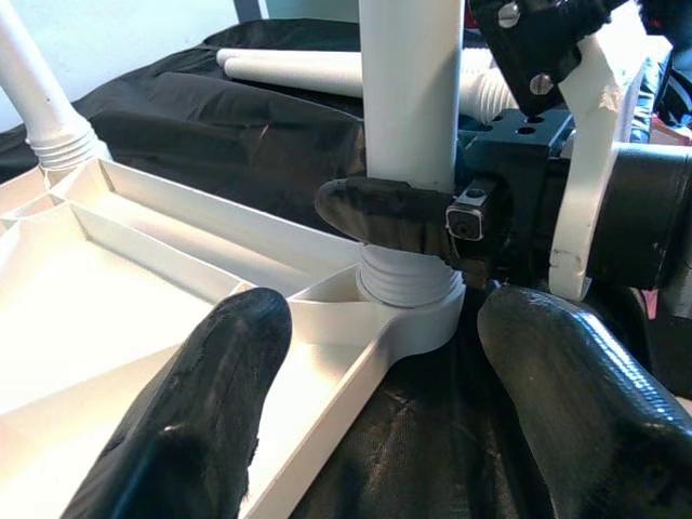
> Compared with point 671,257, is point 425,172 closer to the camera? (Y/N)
N
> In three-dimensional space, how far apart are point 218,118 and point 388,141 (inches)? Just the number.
12.6
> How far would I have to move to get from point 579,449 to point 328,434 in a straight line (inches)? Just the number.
4.9
